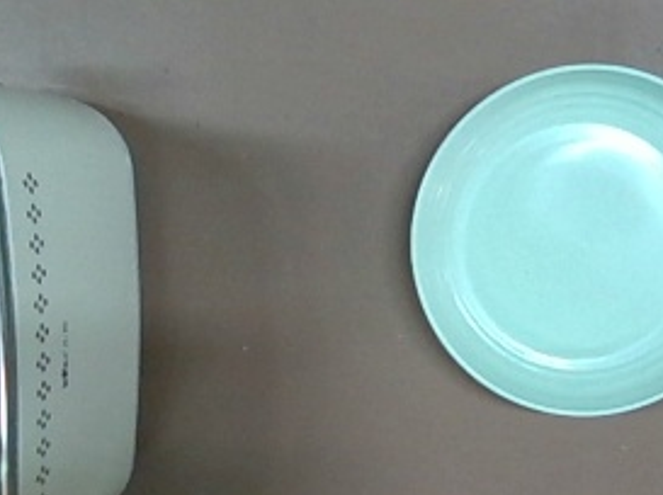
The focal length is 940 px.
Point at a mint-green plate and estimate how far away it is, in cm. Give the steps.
Pixel: (586, 234)
Opposite edges: (587, 66), (587, 413)
Size in the image = 413 - 66 = 347 px
True size: about 19.8 cm
Depth = focal length * true size / size in the image = 940 * 19.8 / 347 = 53.6 cm
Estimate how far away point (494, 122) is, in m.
0.527
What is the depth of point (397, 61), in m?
0.540
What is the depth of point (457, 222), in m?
0.539
